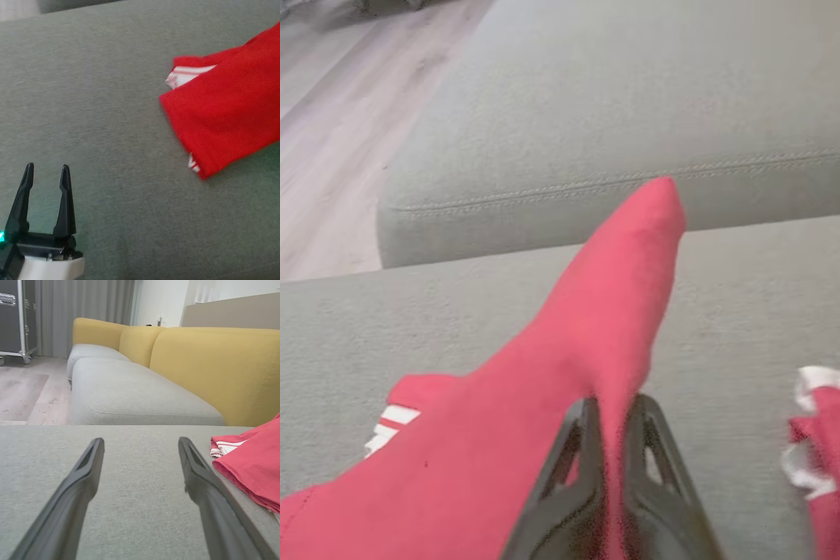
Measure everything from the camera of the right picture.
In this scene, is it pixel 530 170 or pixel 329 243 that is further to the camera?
pixel 329 243

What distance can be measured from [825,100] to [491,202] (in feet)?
1.010

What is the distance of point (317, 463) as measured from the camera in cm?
27.6

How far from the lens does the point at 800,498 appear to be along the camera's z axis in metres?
0.202

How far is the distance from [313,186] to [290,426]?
1.316 m

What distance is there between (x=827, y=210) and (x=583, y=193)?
8.24 inches

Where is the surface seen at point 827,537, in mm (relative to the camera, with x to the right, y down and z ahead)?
(80, 77, 152)

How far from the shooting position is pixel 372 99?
1.855 m

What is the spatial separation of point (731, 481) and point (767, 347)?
78 millimetres

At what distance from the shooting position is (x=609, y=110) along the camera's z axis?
0.553 m

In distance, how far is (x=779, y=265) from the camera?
1.052 ft

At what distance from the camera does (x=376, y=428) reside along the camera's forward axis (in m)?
0.282

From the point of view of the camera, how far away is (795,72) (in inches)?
20.78

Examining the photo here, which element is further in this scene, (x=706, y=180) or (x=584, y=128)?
(x=584, y=128)

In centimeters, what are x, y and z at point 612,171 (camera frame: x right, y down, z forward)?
(4.7, -9.4, 51.0)

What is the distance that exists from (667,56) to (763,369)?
1.408 ft

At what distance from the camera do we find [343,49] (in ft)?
7.743

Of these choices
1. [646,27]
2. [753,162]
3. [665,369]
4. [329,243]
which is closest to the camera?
[665,369]

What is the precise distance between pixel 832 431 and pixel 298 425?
0.267 metres

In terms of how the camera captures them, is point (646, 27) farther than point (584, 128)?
Yes

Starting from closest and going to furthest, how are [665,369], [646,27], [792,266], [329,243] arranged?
[665,369]
[792,266]
[646,27]
[329,243]

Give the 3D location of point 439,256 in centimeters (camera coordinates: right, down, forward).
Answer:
(-11.6, -2.1, 56.1)

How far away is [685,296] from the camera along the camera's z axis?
1.024ft
